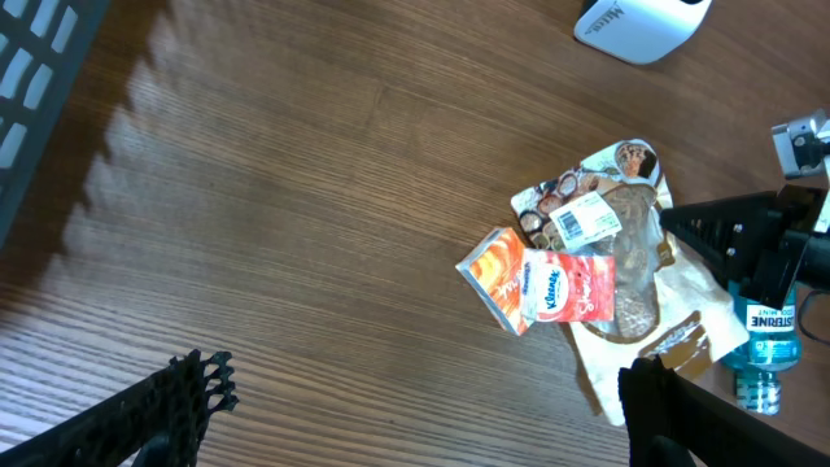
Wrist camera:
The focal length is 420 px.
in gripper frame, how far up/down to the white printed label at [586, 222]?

The gripper should go 0.073m down.

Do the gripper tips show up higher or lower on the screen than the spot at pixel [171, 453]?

The gripper tips are higher in the camera image.

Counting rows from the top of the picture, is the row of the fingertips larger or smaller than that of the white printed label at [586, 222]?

The row number is larger for the fingertips.

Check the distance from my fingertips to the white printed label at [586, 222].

0.296m in a straight line.

